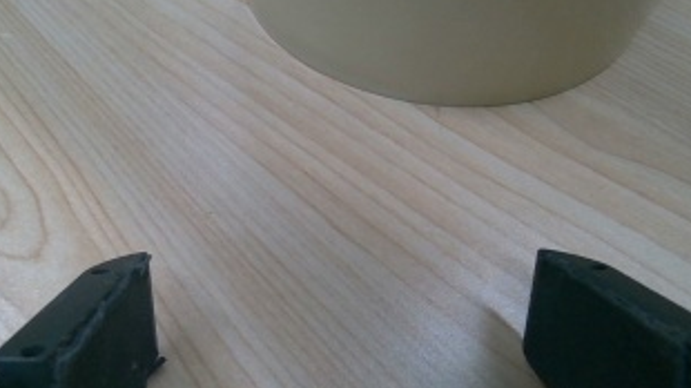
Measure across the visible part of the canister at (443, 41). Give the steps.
Actual span ≈ 10.2 cm
Edges: (275, 41), (631, 41)
Span in pixels = 631 - 275 = 356 px
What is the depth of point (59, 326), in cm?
6.4
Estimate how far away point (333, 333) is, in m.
0.10
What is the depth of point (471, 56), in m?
0.12
